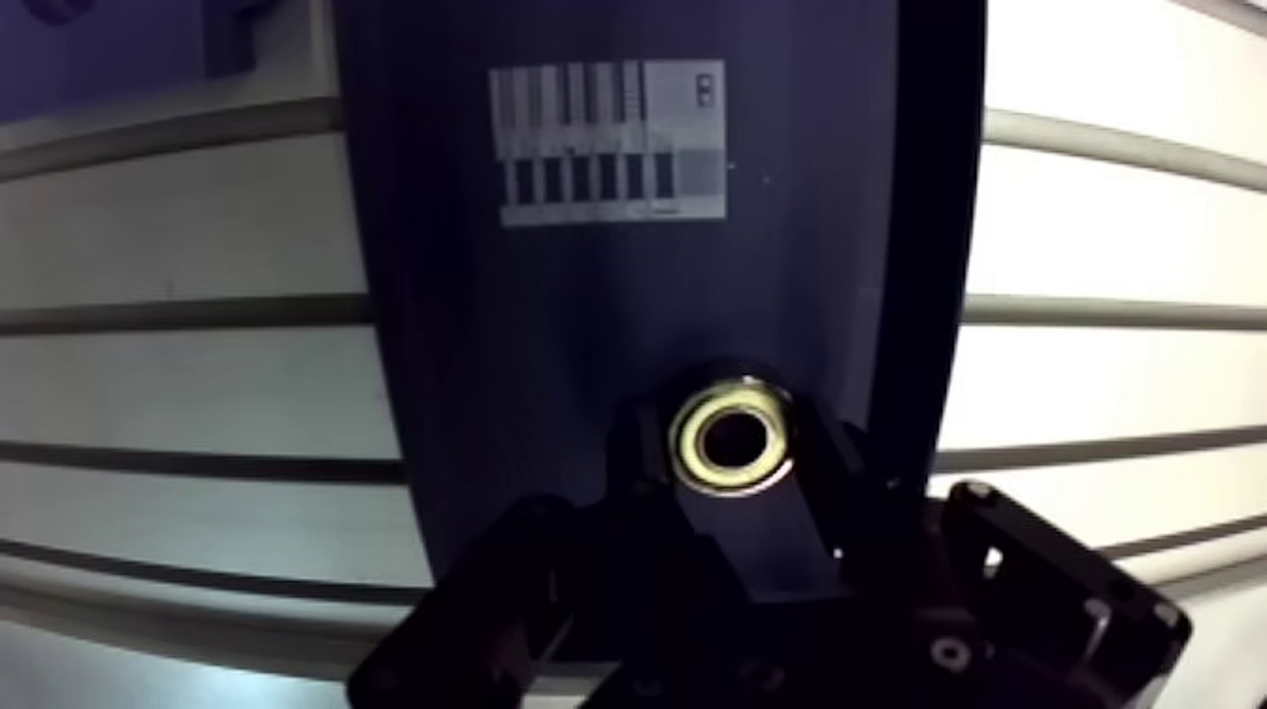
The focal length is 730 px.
- To put the housing at (131, 38) on the opposite side of the white label at (606, 140) in the camera's view, should it be moved left or right? Answer in JSON.
- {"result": "right"}
- Wiping the photo from its left edge toward its right edge, which gets reached sooner, the white label at (606, 140) or the housing at (131, 38)? Answer in JSON.
- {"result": "the housing"}
- In top-left-origin pixel coordinates, would checking whether the y of the housing at (131, 38) is below the y of the bearing at (736, 434) numerically return true? Answer in JSON.
- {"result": "yes"}
